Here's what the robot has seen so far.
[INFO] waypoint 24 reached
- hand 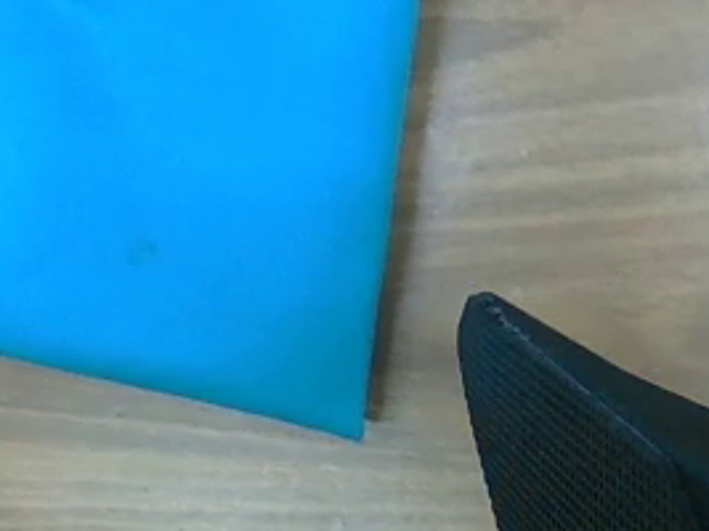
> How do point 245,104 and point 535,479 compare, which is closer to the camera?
Point 535,479.
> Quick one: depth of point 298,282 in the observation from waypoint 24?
233 mm.
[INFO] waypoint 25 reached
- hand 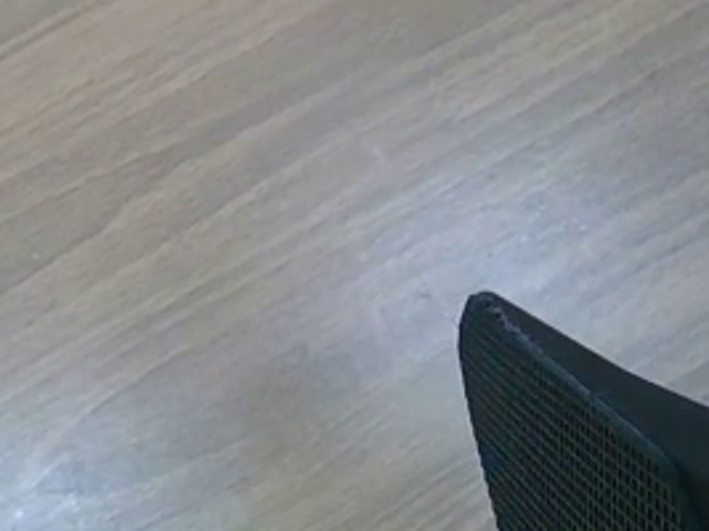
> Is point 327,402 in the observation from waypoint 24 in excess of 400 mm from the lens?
No.
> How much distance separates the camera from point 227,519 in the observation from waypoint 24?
261 mm.
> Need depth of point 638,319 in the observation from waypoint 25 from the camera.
293 mm.
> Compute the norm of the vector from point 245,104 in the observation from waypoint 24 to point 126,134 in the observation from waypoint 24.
32 mm.
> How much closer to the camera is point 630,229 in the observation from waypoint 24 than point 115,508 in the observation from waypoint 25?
53 mm.
